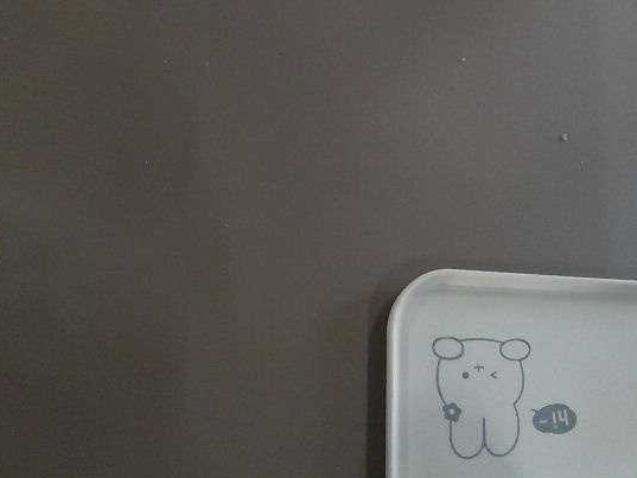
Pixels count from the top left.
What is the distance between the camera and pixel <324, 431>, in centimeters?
Pixel <324, 431> is at a depth of 27.9 cm.
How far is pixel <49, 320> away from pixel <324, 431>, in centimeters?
A straight line from pixel <49, 320> to pixel <324, 431> would be 14.1 cm long.
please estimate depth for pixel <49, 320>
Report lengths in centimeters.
Relative to the camera, pixel <49, 320> sits at a depth of 25.9 cm.
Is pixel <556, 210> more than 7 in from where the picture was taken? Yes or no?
yes
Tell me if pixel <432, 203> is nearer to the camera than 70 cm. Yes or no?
yes
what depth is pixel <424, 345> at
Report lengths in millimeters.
Along the camera's viewing axis, pixel <424, 345> is 297 mm out.
